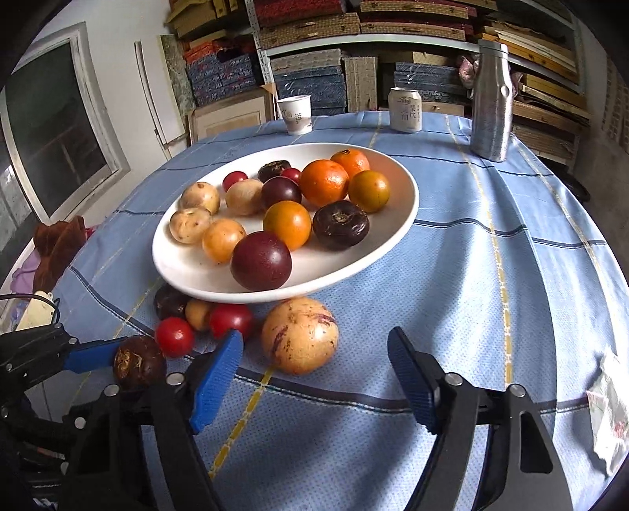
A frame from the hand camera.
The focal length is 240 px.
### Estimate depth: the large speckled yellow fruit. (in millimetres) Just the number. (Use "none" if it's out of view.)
120

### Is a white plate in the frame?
Yes.

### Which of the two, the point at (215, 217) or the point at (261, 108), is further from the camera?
point at (261, 108)

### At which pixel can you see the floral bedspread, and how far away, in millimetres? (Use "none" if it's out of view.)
none

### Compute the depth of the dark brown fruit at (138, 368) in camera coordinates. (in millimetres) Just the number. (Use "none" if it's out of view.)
97

